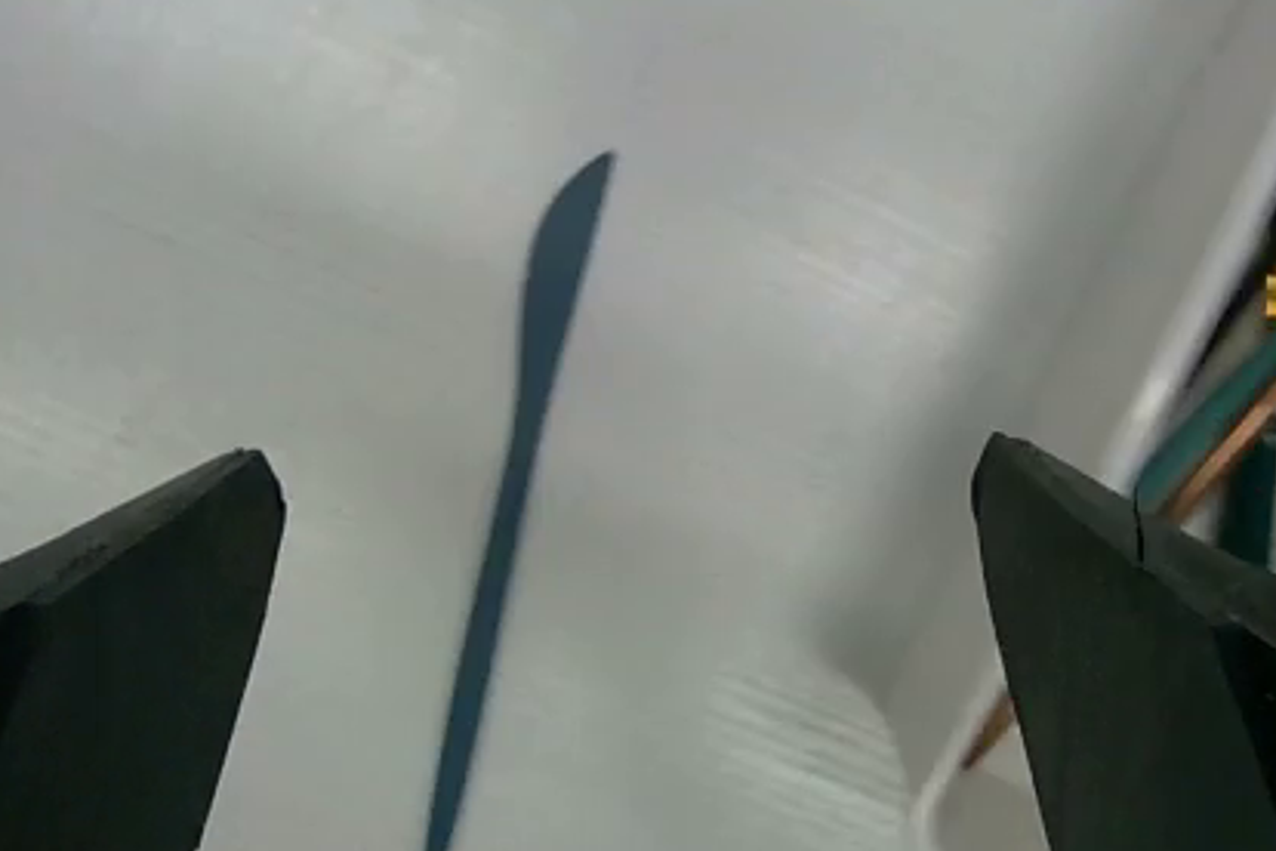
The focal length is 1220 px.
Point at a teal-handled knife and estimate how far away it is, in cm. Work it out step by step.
Pixel: (571, 223)
Endpoints: (428, 814), (580, 172)
Size in pixels = √((580 − 428)² + (814 − 172)²) = 660 px
Real size ≈ 16.7 cm
Depth = focal length × real size / size in pixels = 1220 × 16.7 / 660 = 30.9 cm
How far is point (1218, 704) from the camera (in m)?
0.083
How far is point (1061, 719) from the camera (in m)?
0.117
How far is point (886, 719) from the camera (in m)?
0.317
